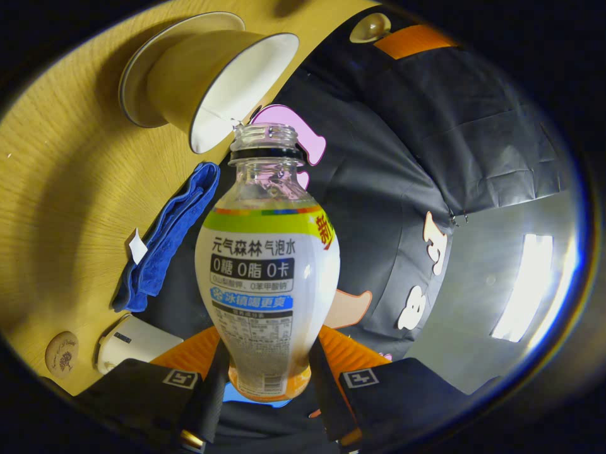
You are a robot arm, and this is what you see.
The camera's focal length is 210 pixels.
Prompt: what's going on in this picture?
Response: a fisheye view of a gripper with black and orange jaws at a clear-necked drink bottle with chinese writing, with a wooden surface holding a blue cloth and some containers on the left and a black sheet behind.

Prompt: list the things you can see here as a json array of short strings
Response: ["plastic bottle", "gripper jaws", "yellowish container with a white inside", "blue cloth", "white cup-like object", "small round wooden disc", "black sheet", "wooden surface"]

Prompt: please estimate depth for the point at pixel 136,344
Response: Around 198 millimeters.

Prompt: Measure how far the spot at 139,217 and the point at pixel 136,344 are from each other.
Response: Best guess: 255 millimeters.

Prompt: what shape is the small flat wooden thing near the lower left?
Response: round, like a disc

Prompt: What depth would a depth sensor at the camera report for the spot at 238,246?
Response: I'd say 59 millimeters.

